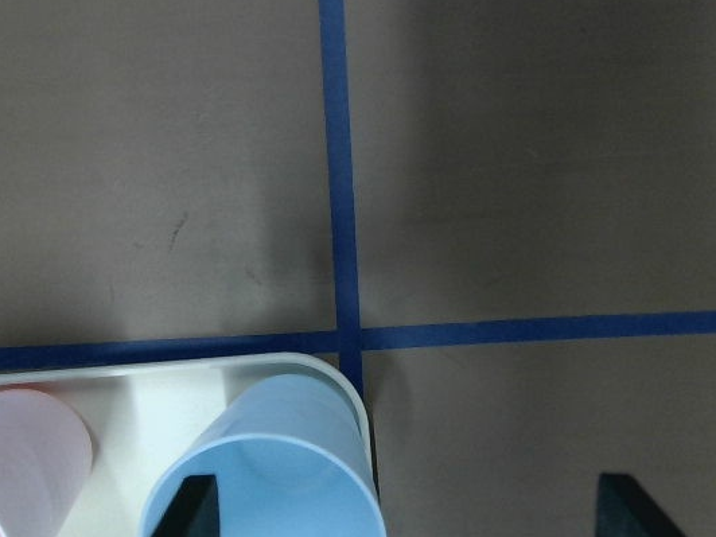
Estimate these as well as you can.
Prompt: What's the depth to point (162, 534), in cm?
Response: 11.8 centimeters.

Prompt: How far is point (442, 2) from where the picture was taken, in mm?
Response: 244 millimeters.

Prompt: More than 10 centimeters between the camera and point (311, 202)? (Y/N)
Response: Y.

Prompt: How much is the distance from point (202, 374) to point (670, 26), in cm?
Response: 23.9 centimeters.

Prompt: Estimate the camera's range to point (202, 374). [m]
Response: 0.269 meters.

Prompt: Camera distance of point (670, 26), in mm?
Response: 245 millimeters.

